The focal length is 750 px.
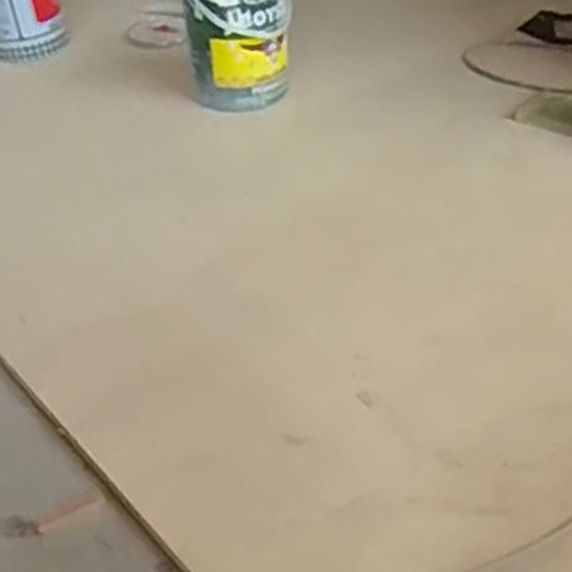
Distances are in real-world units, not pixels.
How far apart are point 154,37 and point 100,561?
3.722 ft

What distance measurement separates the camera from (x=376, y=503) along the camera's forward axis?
0.659m

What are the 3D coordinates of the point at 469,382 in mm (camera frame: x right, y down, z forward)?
(182, 96, 749)

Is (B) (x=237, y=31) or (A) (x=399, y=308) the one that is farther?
(B) (x=237, y=31)

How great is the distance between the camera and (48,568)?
0.659 m

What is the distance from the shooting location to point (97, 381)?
92.6 cm

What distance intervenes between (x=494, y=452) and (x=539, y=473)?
0.042 metres

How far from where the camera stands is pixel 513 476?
66.2 centimetres

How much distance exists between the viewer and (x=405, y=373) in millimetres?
774

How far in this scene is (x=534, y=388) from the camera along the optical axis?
28.59 inches

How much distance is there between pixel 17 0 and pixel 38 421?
2.926 feet

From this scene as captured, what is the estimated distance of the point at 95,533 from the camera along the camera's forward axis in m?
0.673

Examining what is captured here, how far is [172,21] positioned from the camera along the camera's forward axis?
1506mm

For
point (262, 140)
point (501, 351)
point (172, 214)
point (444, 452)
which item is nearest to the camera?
point (444, 452)

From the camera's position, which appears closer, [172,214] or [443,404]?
[443,404]

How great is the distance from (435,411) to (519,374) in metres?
0.093

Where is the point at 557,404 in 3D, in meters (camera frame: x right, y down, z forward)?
(0.256, 0.112, 0.711)

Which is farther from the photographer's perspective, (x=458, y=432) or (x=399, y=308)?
(x=399, y=308)

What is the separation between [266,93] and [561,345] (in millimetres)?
670

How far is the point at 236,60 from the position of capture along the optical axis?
1.170m

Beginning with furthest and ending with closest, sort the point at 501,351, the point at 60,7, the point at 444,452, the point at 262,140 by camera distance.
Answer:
1. the point at 60,7
2. the point at 262,140
3. the point at 501,351
4. the point at 444,452

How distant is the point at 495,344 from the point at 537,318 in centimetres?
6.5

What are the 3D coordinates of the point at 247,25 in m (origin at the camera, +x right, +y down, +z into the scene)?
(-0.058, -0.392, 1.133)
